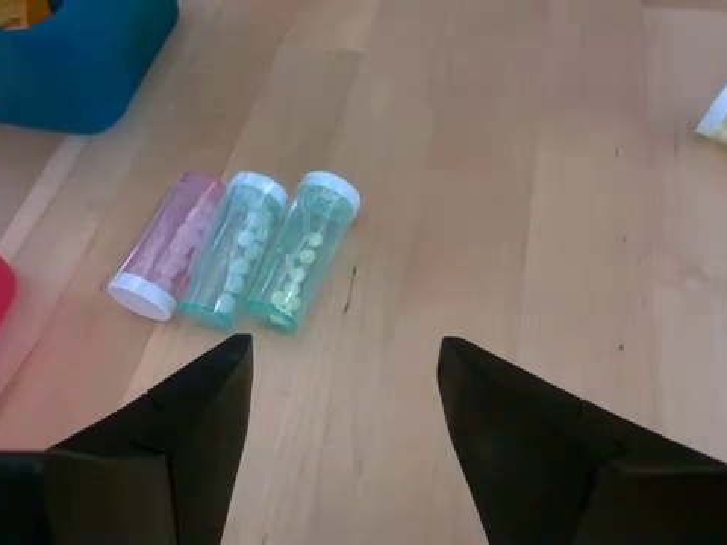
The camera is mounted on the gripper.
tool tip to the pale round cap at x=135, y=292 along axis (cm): 8
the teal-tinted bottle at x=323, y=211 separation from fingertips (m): 0.10
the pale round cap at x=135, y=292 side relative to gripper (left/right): left
